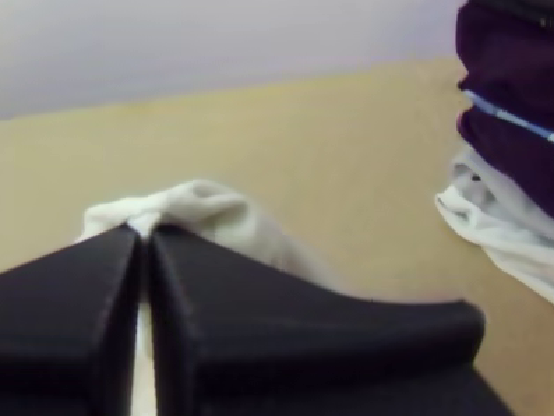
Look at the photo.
Input: How far into the scene is the spot at column 530, row 129, counting from the camera, in inches? Answer in a sentence.
Output: Its depth is about 8.7 inches.
Input: How far into the scene is the spot at column 277, row 11, counting from the camera, in inches? Answer in a sentence.
Output: Its depth is about 20.3 inches.
Input: How far into the scene is the spot at column 357, row 88, counting from the camera, in inches? Answer in a sentence.
Output: Its depth is about 16.1 inches.
